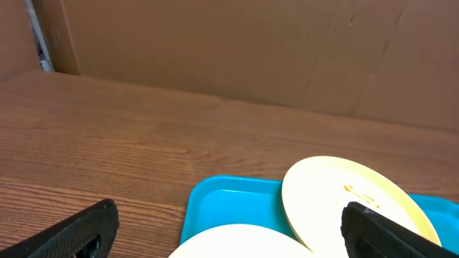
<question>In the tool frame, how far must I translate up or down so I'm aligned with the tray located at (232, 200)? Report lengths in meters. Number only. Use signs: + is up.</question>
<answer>-0.15</answer>
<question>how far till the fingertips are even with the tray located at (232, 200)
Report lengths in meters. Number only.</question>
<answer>0.17</answer>
